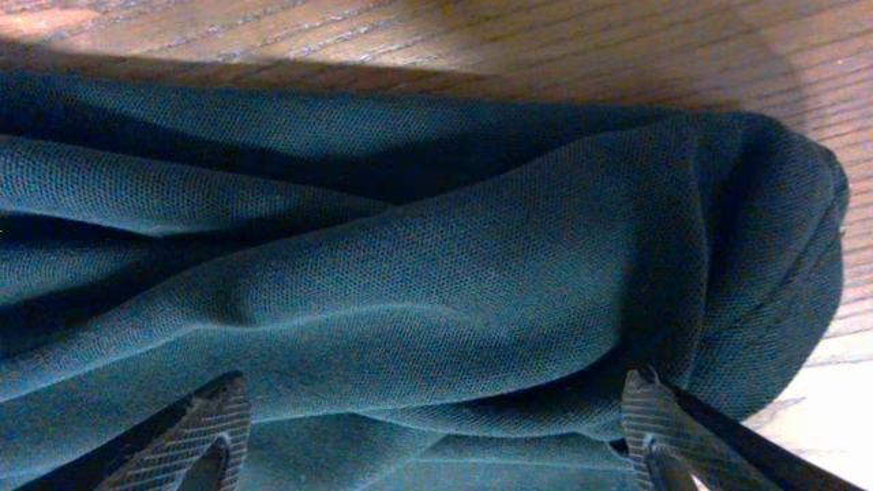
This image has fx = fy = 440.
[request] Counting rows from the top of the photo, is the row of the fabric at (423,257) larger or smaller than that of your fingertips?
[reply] smaller
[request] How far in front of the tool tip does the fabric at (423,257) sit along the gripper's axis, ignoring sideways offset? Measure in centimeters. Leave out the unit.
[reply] 1.8
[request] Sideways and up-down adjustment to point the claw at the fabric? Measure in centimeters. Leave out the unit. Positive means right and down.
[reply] (-0.2, -2.7)
